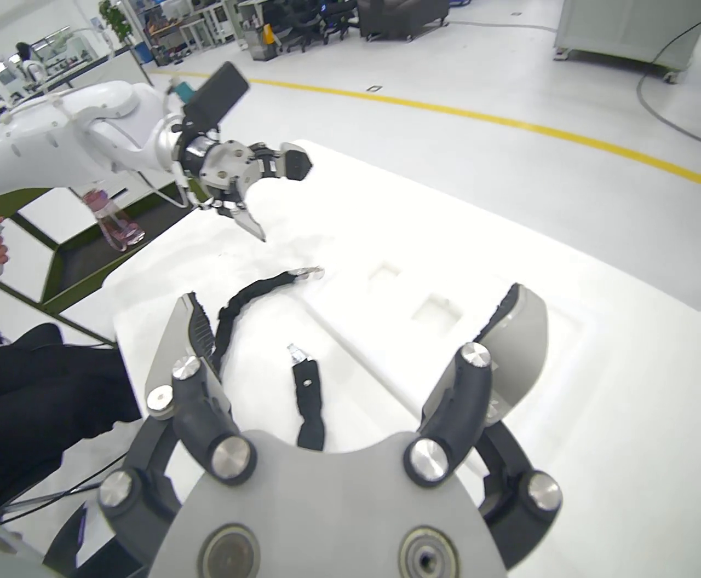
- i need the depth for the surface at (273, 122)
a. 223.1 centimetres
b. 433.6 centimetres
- a.
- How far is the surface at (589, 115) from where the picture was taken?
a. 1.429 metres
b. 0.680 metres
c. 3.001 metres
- a.
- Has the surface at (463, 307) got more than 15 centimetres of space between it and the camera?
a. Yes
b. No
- a.
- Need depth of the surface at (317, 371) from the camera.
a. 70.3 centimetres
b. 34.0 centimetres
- b.
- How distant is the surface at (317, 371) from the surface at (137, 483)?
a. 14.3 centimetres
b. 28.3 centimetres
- b.
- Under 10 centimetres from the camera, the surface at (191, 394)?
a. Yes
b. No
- a.
